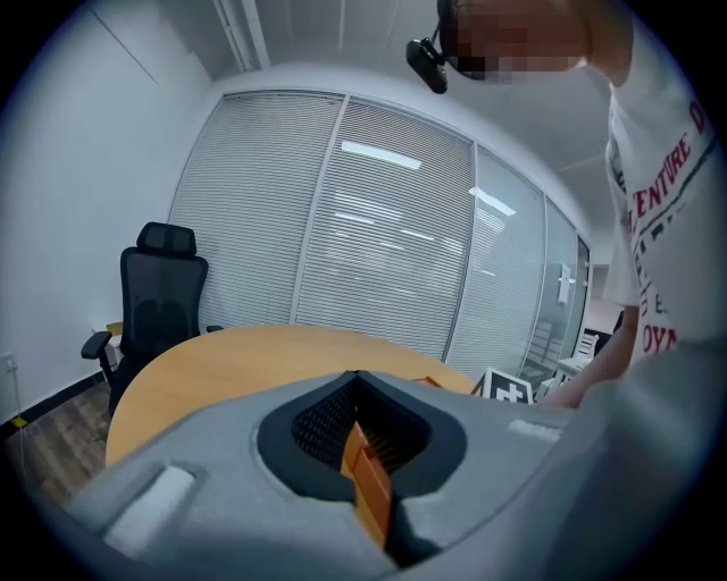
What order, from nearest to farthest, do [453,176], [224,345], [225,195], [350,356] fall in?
[224,345] < [350,356] < [225,195] < [453,176]

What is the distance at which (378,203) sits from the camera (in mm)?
982

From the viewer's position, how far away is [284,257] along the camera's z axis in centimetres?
93.2

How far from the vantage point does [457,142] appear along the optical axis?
1025 mm

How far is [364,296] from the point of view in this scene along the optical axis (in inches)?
40.12

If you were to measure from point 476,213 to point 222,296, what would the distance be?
1836 mm

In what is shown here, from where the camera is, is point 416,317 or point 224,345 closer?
point 224,345

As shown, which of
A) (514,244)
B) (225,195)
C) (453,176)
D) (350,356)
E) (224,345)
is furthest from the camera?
(514,244)

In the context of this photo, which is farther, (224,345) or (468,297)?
(468,297)

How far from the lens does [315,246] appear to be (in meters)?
0.95

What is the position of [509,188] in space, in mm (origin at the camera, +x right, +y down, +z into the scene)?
(1323, -900, 1129)

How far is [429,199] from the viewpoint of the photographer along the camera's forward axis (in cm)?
102.8

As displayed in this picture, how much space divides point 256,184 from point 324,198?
0.45 m

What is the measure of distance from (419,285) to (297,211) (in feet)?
2.88

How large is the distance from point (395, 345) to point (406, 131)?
144.6cm

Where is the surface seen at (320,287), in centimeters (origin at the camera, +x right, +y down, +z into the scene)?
(-24.1, -0.5, 97.6)

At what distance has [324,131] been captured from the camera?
2.921 feet

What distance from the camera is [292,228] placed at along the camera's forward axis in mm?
925

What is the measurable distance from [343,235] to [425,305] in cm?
68.4

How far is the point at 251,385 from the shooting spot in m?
0.33

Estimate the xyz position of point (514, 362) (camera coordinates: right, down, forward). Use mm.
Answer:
(1506, 739, 1295)

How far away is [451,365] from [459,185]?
1.36 metres
